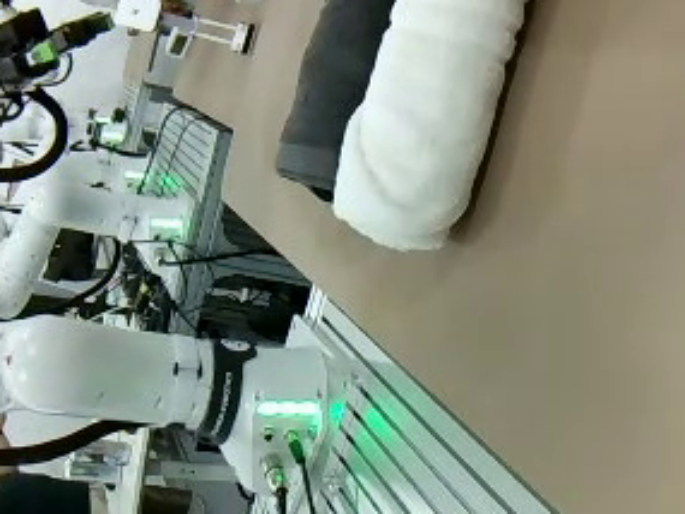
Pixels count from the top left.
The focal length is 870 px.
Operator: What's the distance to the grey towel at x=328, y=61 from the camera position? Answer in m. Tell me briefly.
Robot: Its depth is about 0.668 meters.
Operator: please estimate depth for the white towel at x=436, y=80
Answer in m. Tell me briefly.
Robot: It's about 0.514 meters away.
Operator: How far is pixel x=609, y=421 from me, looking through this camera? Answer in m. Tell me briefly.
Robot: Around 0.393 meters.
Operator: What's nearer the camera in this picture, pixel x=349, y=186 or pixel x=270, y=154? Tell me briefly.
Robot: The nearer one is pixel x=349, y=186.
